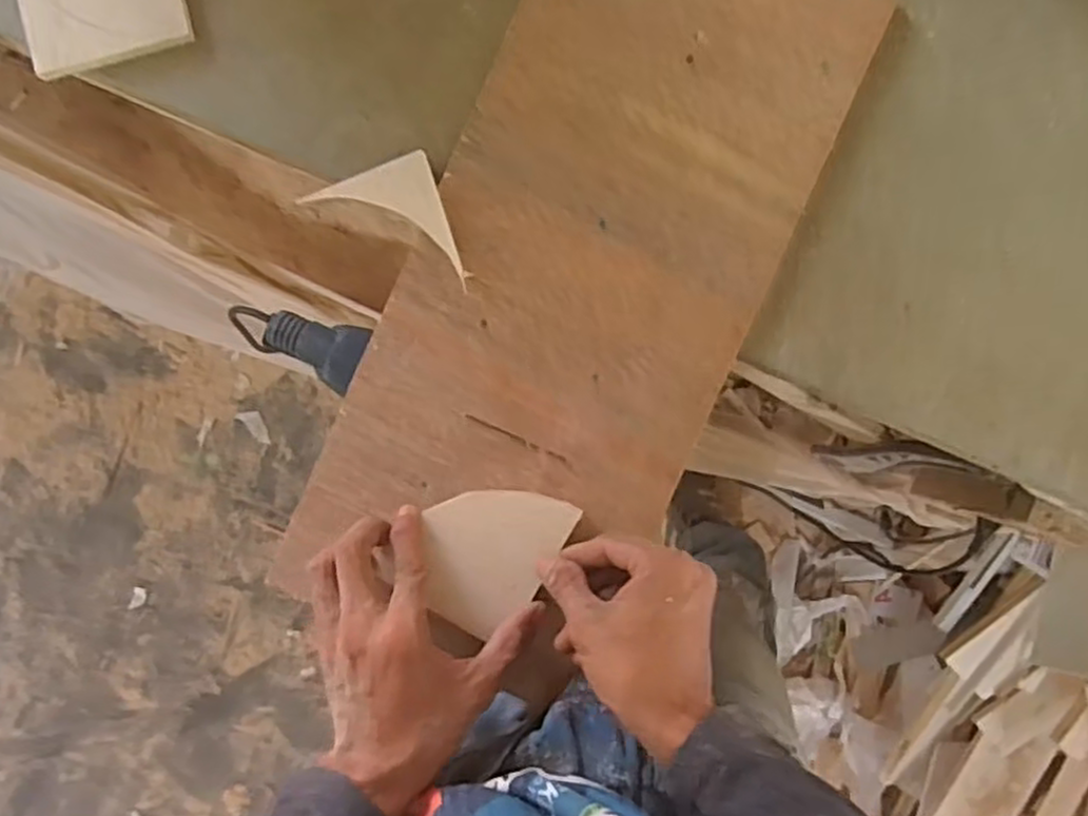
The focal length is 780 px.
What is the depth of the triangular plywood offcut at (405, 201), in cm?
49.0
